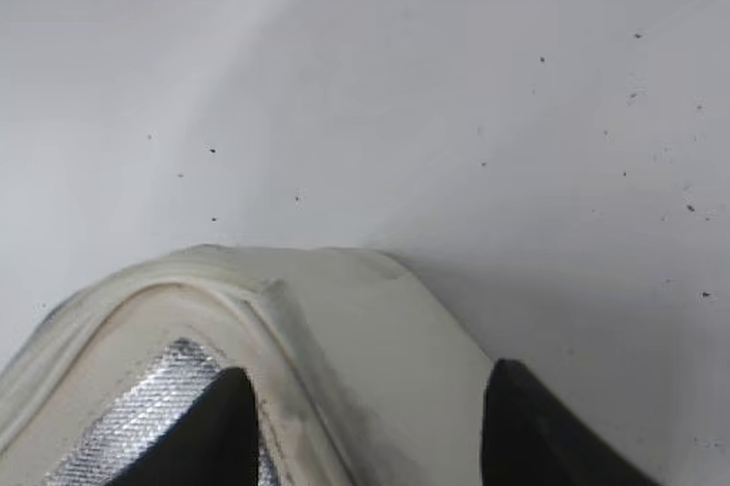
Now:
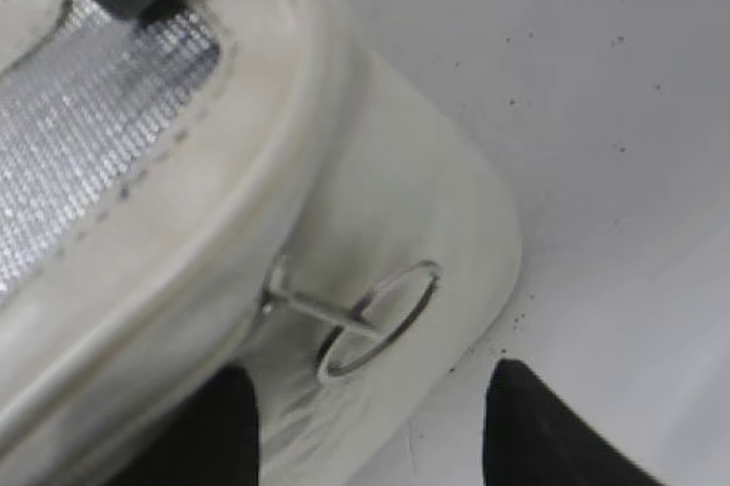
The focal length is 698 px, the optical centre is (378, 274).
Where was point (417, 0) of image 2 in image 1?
[615, 395]
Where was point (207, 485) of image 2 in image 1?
on the gripper
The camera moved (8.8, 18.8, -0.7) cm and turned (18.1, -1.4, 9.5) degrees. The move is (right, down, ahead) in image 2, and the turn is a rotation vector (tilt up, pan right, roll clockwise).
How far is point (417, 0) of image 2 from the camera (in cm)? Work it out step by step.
Same point in image 1: (615, 395)
Lens distortion: small
With the camera's turn undone = (615, 395) rotated by (-18.1, 1.4, -9.5) degrees = (699, 596)
Parallax in y = 596 - 0 = 596 px
Pixels from centre = 596 - 274 = 322 px
Depth = (focal length × move down - pixels from centre × move ahead) / parallax = (698 × 18.8 - 322 × (-0.7)) / 596 = (13122.4 - (-225.4)) / 596 = 13347.8 / 596 = 22.4 cm
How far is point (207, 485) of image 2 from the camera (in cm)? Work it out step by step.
Same point in image 1: it moves with the camera, so can't triangulate
Depth ≈ 9.1 cm
